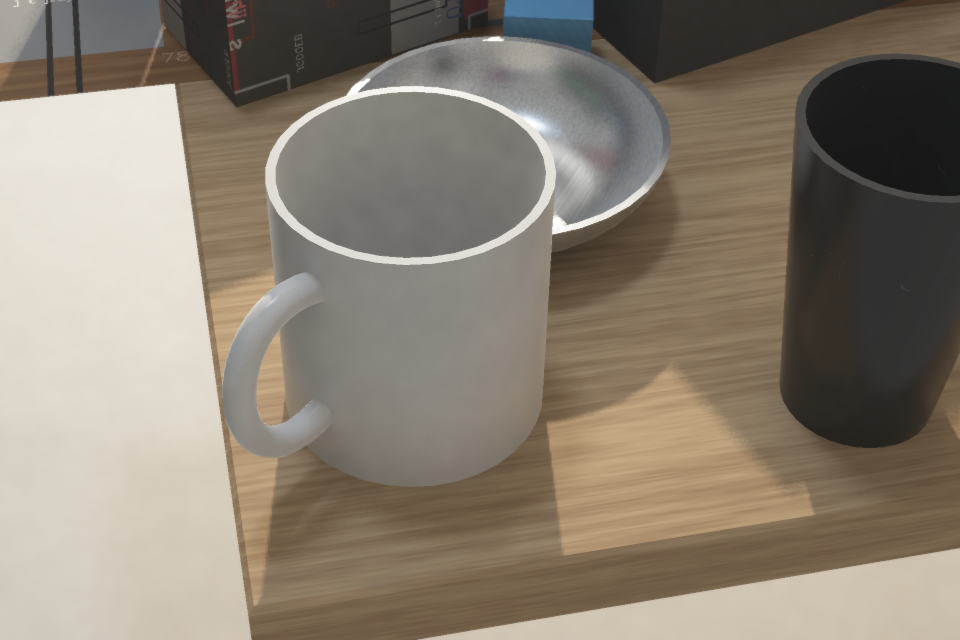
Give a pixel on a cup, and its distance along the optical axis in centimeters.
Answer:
(873,248), 47.1 centimeters

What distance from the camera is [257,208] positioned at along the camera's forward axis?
62.3 centimetres

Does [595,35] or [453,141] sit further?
[595,35]

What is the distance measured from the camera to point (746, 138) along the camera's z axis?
2.168 feet

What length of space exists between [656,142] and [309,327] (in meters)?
0.18

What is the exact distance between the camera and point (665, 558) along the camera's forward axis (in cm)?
51.0

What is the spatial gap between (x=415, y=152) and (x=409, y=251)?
43 millimetres

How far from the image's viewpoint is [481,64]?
657 mm

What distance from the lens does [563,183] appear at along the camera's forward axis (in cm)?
63.1

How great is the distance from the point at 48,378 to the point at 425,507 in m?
0.98

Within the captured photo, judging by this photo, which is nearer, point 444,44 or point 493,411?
point 493,411

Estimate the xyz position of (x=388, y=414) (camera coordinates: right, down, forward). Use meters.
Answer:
(-0.028, 0.029, 0.499)

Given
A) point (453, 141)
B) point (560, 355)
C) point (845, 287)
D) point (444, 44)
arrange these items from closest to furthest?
point (845, 287)
point (453, 141)
point (560, 355)
point (444, 44)

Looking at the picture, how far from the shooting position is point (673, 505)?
1.696ft

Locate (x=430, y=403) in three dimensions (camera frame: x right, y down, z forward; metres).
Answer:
(-0.015, 0.025, 0.495)

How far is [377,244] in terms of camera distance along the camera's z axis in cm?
55.9

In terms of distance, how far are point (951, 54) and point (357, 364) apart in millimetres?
352

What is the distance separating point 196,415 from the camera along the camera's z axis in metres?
1.39
